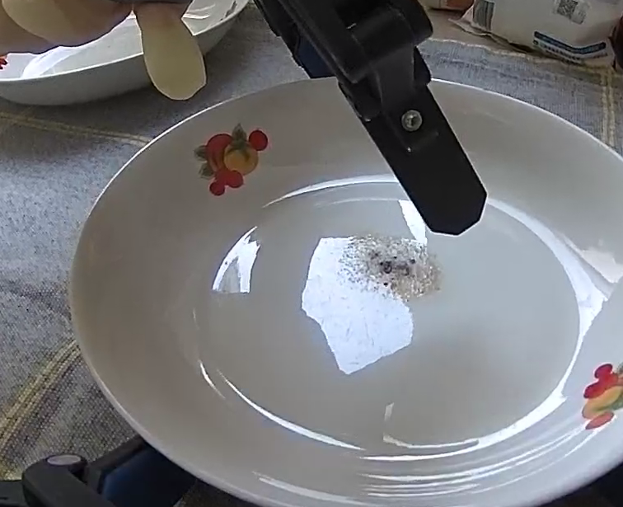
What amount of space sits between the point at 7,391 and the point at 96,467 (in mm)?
96

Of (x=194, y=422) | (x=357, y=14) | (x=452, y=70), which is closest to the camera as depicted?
(x=357, y=14)

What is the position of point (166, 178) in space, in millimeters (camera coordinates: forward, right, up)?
(187, -46, 23)

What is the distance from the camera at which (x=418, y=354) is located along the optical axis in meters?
0.16

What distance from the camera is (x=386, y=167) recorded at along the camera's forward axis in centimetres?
21.4

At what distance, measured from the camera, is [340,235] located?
0.20 m

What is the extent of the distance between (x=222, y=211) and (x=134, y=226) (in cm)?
3.3

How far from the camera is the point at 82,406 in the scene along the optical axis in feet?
0.57

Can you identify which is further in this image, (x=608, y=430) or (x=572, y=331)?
(x=572, y=331)

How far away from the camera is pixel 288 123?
0.21 meters

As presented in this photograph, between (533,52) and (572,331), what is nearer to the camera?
(572,331)

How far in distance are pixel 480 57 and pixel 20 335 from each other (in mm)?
276

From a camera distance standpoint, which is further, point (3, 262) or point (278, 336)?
point (3, 262)

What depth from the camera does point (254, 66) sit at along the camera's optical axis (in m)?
0.33

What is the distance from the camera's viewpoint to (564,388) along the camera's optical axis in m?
0.14

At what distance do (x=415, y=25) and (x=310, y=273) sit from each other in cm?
9.6

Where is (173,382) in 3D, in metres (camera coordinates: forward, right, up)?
(0.143, -0.034, -0.031)

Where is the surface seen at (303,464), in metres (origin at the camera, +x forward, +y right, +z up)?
(0.131, -0.003, -0.047)

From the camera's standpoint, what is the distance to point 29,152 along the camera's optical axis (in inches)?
11.03

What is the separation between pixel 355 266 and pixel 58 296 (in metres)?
0.11

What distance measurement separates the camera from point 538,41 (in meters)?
0.32

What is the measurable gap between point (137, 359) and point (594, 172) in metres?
0.15

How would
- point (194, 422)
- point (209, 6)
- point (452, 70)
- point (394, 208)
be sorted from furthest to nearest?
point (209, 6) → point (452, 70) → point (394, 208) → point (194, 422)
